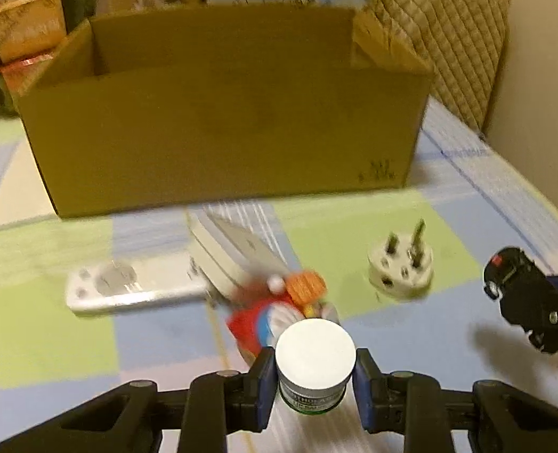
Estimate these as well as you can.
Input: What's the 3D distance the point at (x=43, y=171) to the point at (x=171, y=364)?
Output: 0.197 m
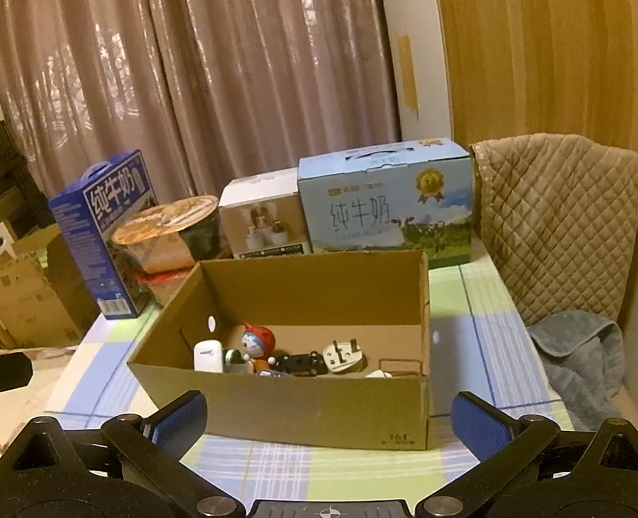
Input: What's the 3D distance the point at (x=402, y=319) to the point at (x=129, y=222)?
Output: 0.506 m
